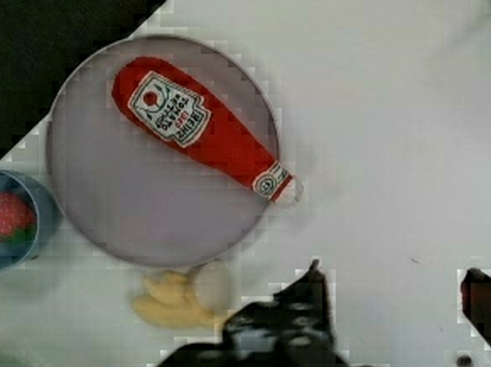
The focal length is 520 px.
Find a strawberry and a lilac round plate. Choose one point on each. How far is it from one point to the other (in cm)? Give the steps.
Strawberry: pixel (9, 218), depth ≈ 55.7 cm
Lilac round plate: pixel (125, 209), depth ≈ 58.3 cm
Difference in the image plane ≈ 11.5 cm
Depth difference = 58.3 - 55.7 = 2.6 cm
Total distance = √(difference in the image plane² + depth difference²) = √(11.5² + 2.6²) = 11.8 cm
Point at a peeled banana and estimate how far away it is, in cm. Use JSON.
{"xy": [179, 297], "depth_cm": 57.4}
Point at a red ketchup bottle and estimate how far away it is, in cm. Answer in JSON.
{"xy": [199, 127], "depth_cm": 54.7}
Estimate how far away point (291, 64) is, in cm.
59.0
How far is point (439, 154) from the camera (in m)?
0.592
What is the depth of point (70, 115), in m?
0.560
